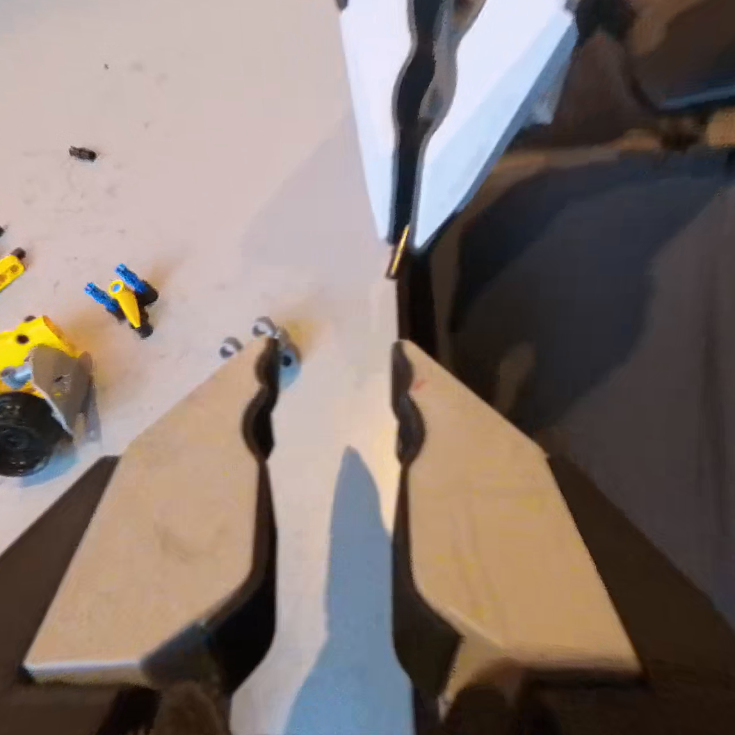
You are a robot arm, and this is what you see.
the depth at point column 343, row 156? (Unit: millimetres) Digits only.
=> 267
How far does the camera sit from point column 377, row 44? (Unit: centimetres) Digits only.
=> 15.7
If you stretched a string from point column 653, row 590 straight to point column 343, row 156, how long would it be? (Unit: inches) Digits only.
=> 9.3
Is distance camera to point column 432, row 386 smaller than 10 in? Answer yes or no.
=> Yes.
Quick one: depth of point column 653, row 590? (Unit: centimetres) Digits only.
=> 7.3
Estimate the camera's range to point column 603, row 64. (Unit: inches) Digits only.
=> 36.8
